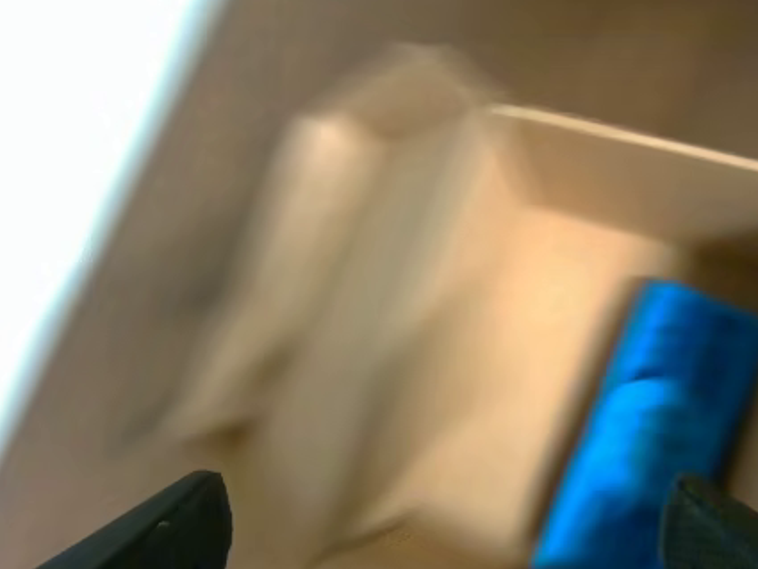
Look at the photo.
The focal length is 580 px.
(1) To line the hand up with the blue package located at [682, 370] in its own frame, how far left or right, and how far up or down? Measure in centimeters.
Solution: Right 11.3 centimeters, down 7.5 centimeters.
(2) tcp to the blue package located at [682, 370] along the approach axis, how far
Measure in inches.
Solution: 6.1 inches.
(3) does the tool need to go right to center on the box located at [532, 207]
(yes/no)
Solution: Yes.
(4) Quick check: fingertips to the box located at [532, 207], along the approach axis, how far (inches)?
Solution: 9.8 inches.
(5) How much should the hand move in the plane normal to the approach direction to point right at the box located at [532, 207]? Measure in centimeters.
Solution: Right 5.3 centimeters, down 2.7 centimeters.
